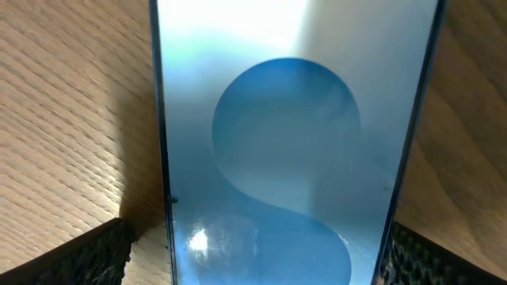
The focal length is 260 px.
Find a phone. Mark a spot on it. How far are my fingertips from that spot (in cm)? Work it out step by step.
Where the fingertips would meet: pixel (252, 233), depth ≈ 9.5 cm
Phone: pixel (291, 76), depth ≈ 7.8 cm
Ahead = object depth - fingertip depth = 7.8 - 9.5 = -1.7 cm
Right of the fingertips ≈ 1.2 cm
Down from the fingertips ≈ -5.4 cm
Total distance = √(ahead² + right² + down²) = √((-1.7)² + 1.2² + (-5.4)²) = 5.8 cm
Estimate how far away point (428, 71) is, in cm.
7.9
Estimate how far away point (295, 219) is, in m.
0.094
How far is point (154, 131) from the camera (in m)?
0.085
